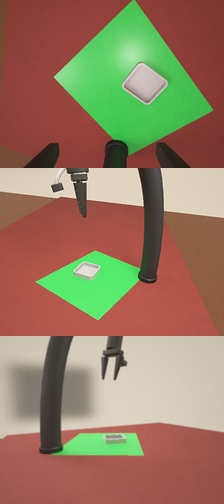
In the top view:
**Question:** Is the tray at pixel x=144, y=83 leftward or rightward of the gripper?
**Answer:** right

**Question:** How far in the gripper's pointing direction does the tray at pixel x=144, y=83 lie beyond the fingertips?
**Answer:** 284mm

